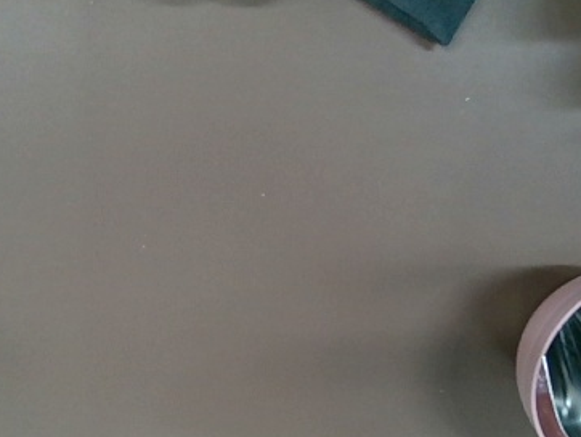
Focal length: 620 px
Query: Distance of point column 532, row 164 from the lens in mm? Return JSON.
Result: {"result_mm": 587}
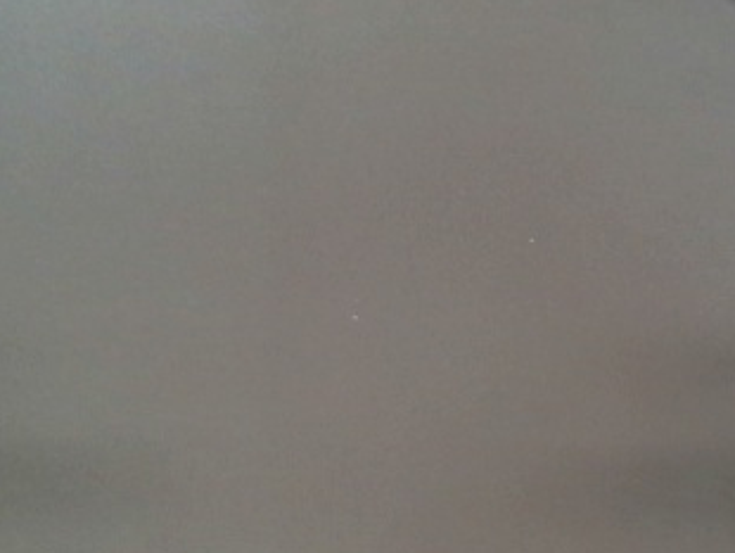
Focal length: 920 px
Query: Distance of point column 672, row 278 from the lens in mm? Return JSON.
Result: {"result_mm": 548}
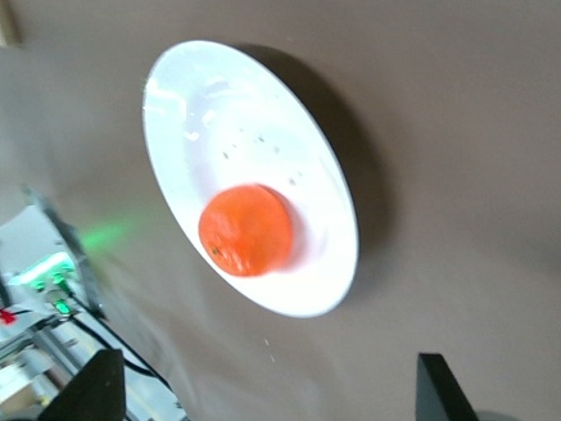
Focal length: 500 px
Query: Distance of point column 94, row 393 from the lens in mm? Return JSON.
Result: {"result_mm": 134}
